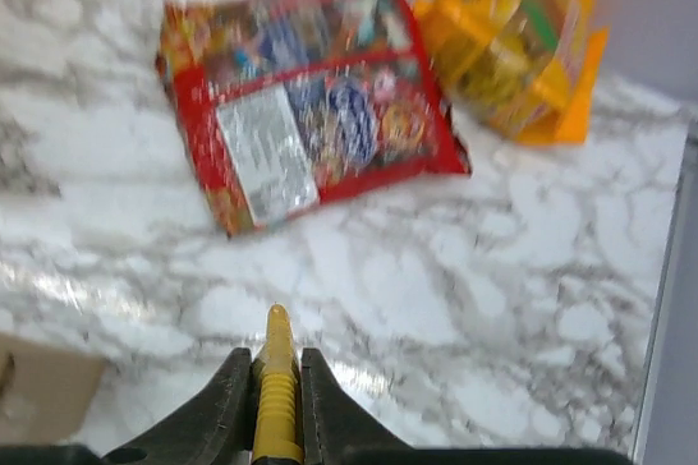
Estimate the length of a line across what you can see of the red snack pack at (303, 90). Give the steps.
Physical size ≈ 22.1 cm
Opposite edges: (179, 124), (426, 58)
Apparent size = √((426 − 179)² + (124 − 58)²) = 256 px
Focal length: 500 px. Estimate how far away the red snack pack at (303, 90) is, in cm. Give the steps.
Depth = focal length × physical size ÷ apparent size = 500 × 22.1 ÷ 256 = 43.2 cm
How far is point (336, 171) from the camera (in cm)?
42.2
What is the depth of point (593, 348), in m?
0.475
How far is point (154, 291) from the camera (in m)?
0.417
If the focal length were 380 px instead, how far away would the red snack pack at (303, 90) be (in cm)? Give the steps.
Depth = focal length × physical size ÷ apparent size = 380 × 22.1 ÷ 256 = 32.8 cm
